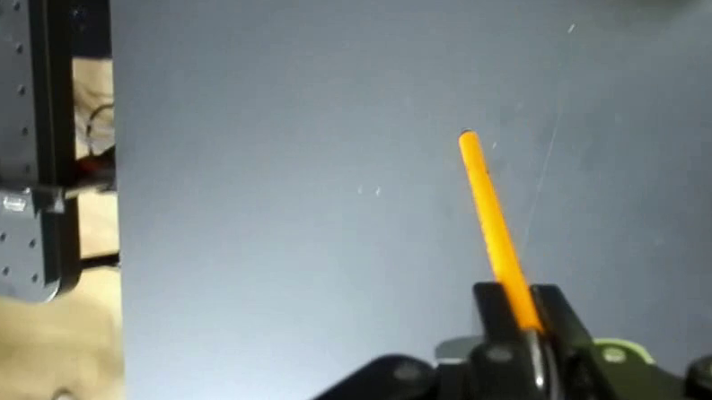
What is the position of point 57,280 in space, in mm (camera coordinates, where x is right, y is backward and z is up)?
(-277, -633, -76)

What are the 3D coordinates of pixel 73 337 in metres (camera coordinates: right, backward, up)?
(-0.691, -1.649, -0.341)

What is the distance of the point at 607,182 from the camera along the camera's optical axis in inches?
15.62

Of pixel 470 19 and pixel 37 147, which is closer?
pixel 470 19

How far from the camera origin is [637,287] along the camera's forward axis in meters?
0.40

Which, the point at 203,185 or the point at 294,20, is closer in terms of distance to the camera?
the point at 294,20

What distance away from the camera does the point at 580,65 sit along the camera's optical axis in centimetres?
39.0

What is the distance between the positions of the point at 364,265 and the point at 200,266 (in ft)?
0.44

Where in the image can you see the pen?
(491,213)

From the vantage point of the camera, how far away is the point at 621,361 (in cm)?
11.9

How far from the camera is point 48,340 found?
1676 mm

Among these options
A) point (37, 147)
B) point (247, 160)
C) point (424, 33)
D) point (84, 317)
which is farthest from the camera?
point (84, 317)

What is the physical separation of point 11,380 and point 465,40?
5.692 feet

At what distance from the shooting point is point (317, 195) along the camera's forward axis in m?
0.47

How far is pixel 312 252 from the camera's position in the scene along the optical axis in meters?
0.48

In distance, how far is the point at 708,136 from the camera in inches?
14.65

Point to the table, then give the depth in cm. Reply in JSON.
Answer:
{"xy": [274, 150], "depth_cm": 47.2}

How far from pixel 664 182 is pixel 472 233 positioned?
0.12 m
